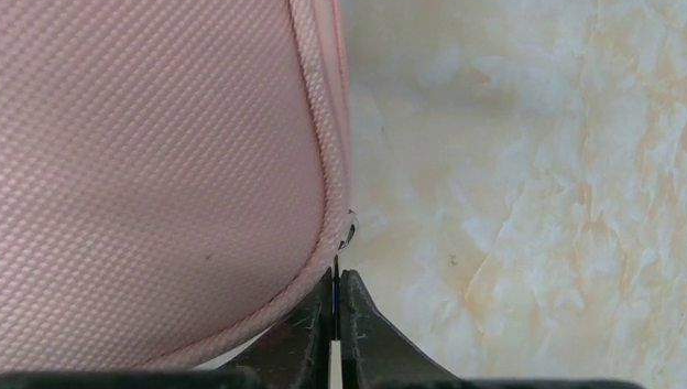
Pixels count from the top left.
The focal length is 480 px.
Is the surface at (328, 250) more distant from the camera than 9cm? yes
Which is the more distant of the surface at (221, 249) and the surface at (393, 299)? the surface at (393, 299)
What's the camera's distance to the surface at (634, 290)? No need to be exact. 31cm
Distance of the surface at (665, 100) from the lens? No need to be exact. 29cm
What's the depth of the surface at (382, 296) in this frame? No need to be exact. 23cm
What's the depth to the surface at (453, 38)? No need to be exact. 22cm
